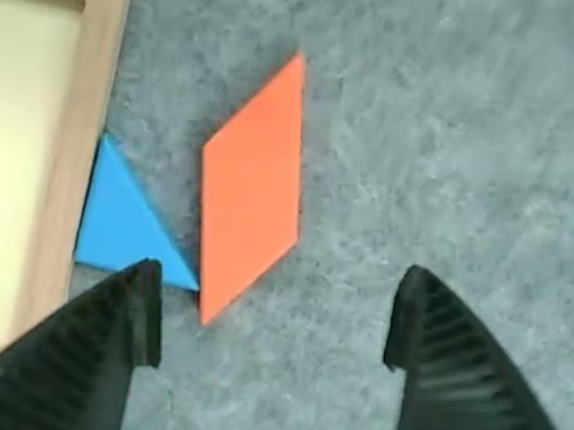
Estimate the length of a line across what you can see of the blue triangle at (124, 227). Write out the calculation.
True size ≈ 2.5 cm
Endpoints: (74, 258), (153, 211)
Size in pixels = √((153 − 74)² + (258 − 211)²) = 92 px
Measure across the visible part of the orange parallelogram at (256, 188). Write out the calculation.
True size ≈ 2.6 cm
Endpoints: (202, 186), (300, 190)
Size in pixels = √((300 − 202)² + (190 − 186)²) = 98 px
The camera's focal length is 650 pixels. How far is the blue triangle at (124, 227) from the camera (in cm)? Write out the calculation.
Distance = focal length × true size ÷ size in pixels = 650 × 2.5 ÷ 92 = 17.7 cm
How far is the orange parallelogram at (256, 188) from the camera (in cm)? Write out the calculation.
Distance = focal length × true size ÷ size in pixels = 650 × 2.6 ÷ 98 = 17.2 cm
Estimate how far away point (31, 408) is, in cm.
8.8
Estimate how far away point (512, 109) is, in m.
0.18
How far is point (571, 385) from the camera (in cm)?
18.7
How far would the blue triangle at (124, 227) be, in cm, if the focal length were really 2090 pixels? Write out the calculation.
Distance = focal length × true size ÷ size in pixels = 2090 × 2.5 ÷ 92 = 56.8 cm
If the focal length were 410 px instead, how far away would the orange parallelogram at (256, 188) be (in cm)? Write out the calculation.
Distance = focal length × true size ÷ size in pixels = 410 × 2.6 ÷ 98 = 10.9 cm
